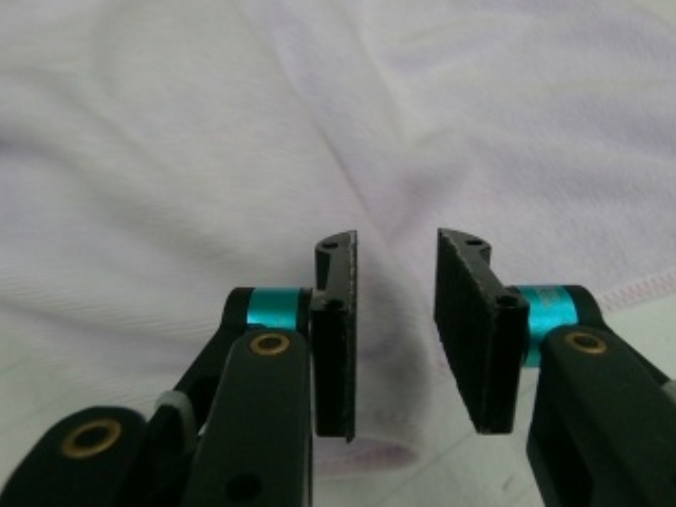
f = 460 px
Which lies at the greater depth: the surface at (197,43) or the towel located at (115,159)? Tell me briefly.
Probably the surface at (197,43).
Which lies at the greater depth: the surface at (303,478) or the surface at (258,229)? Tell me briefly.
Probably the surface at (258,229).
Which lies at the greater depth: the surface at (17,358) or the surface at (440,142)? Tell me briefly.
Probably the surface at (440,142).
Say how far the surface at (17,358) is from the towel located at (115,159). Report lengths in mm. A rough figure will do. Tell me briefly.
About 78 millimeters apart.
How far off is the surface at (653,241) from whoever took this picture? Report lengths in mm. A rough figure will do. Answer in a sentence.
That's 153 millimeters.
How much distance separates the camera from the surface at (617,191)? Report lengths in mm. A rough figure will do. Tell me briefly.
About 165 millimeters.
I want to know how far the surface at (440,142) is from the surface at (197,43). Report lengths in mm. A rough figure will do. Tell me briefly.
Estimated: 123 millimeters.
